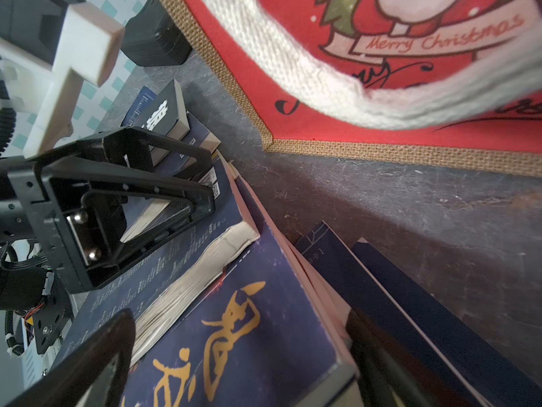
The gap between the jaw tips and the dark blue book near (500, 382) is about 127 millimeters.
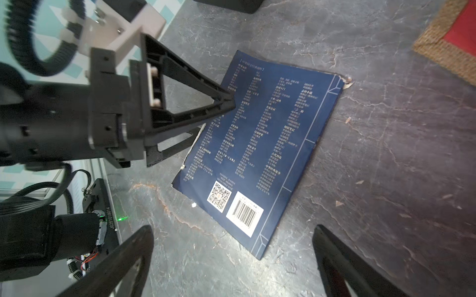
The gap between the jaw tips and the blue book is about 114 millimeters.
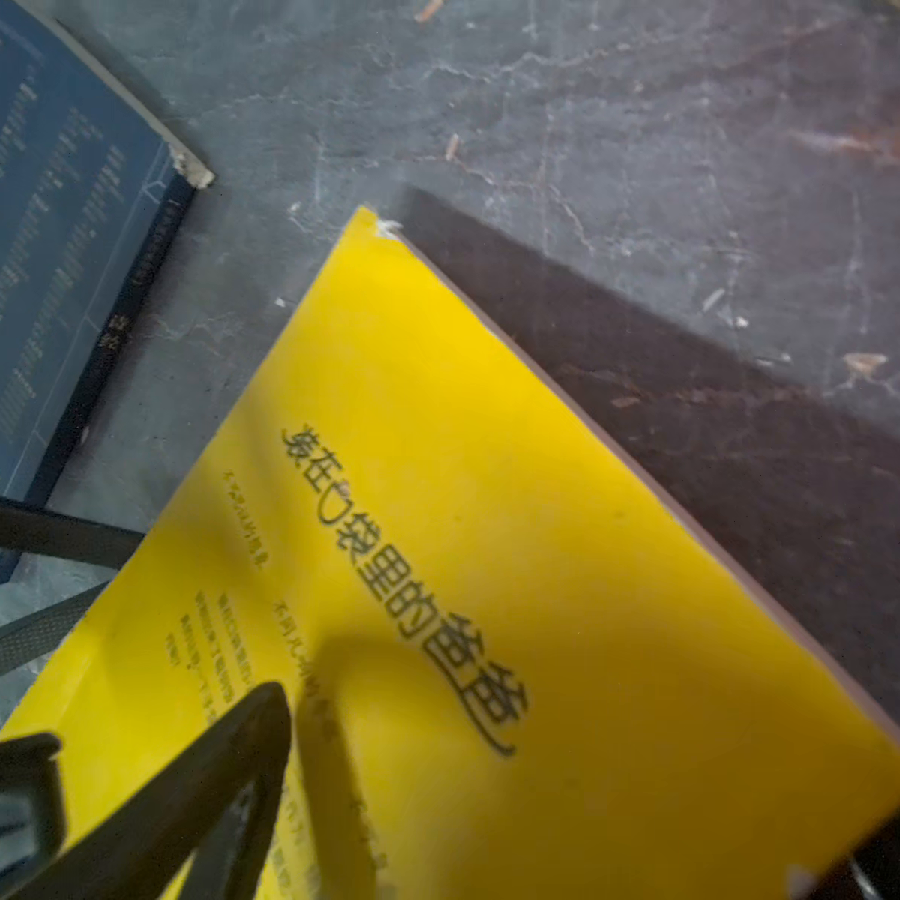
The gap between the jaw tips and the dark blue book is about 250 millimeters.
